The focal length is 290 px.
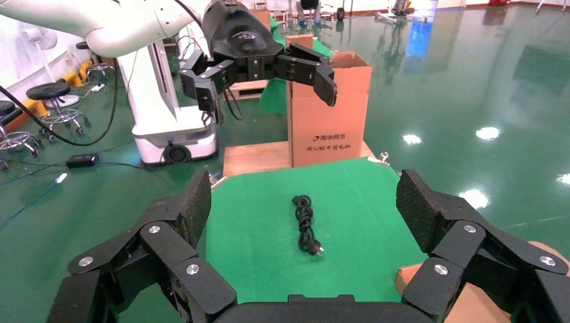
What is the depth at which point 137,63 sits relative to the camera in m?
1.950

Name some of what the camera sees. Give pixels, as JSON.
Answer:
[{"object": "black looped power cord", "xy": [305, 224]}]

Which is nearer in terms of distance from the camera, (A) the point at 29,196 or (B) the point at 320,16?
(A) the point at 29,196

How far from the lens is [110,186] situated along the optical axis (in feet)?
7.341

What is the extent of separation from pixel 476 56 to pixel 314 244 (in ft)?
14.576

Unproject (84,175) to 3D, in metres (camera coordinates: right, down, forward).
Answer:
(-1.657, 0.092, 2.378)

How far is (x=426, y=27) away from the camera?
5.091m

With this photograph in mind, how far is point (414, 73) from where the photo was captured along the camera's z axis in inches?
141.27

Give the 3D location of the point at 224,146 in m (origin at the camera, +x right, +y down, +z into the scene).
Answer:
(-0.537, -0.159, 2.539)

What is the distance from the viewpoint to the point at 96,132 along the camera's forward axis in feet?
9.858

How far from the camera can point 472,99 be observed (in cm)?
292.9

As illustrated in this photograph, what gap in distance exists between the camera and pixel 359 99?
1.597m

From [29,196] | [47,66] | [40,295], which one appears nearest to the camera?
[40,295]

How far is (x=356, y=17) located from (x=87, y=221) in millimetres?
5897

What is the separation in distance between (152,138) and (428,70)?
3.261 meters

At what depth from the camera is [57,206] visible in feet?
6.824

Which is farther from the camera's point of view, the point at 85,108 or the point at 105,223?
the point at 85,108

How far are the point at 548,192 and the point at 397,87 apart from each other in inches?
72.57
